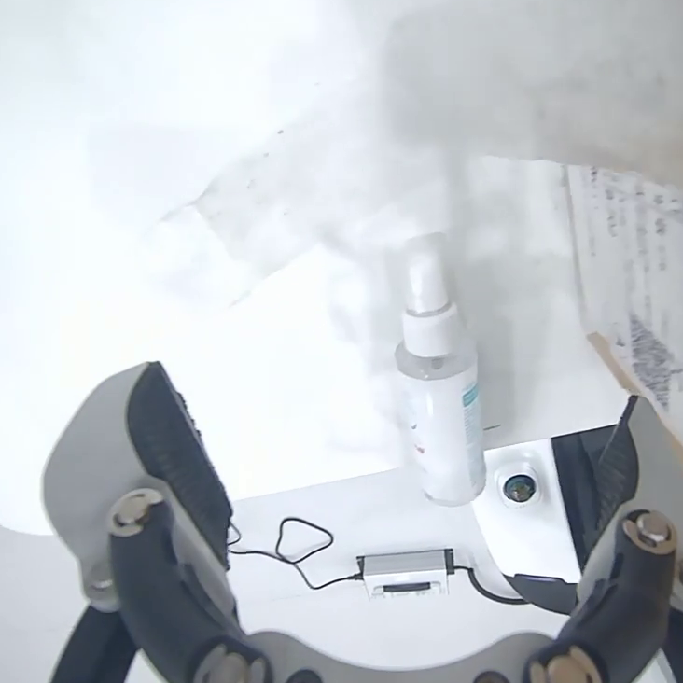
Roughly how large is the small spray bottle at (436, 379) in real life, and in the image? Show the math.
Actual size ≈ 14.1 cm
Endpoints: (425, 237), (446, 505)
Apparent size = √((446 - 425)² + (505 - 237)²) = 269 px
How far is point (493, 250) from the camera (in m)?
0.21
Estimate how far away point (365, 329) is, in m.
0.23
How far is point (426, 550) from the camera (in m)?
1.29
